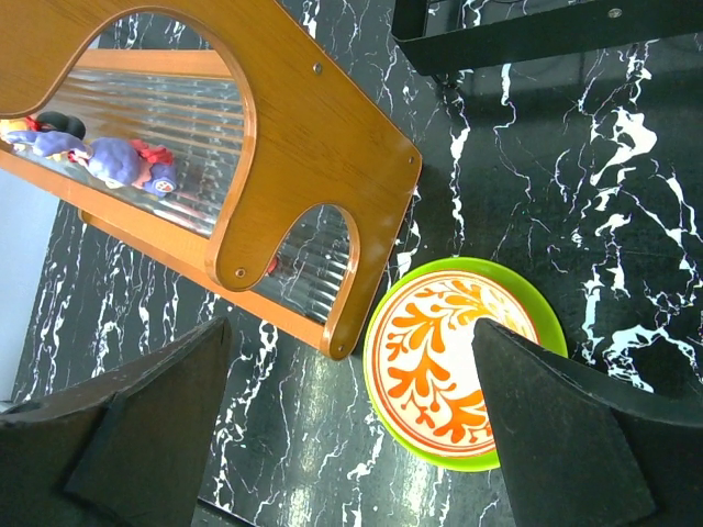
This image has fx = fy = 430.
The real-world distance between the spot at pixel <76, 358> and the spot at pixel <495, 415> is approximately 66.5 centimeters.
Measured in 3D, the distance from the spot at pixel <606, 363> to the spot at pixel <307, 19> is 46.9 centimeters.
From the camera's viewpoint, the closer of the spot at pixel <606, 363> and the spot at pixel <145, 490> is the spot at pixel <145, 490>.
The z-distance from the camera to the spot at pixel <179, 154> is 31.0 centimeters.
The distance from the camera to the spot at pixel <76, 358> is 61.2 centimeters.
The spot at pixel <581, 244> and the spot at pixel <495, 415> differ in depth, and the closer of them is the spot at pixel <495, 415>.
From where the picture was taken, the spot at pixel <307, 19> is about 49.5 centimeters away.
